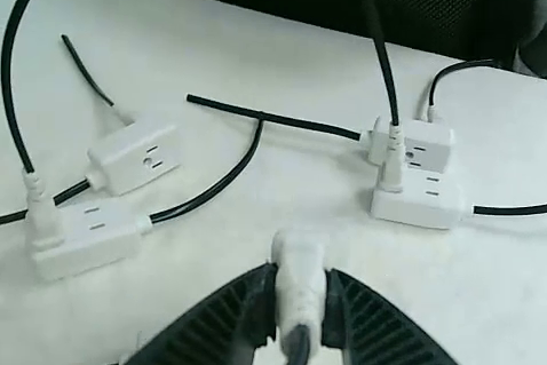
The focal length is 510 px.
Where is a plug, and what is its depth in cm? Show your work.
Position in the image: (136, 153)
Endpoints: (88, 180), (176, 132)
Span in pixels = sqrt((176 - 88)^2 + (180 - 132)^2) = 100 px
Physical span: about 5.4 cm
Depth = focal length * physical span / span in pixels = 510 * 5.4 / 100 = 27.5 cm
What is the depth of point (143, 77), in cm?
36.8
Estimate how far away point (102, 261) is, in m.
0.249
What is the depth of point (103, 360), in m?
0.217
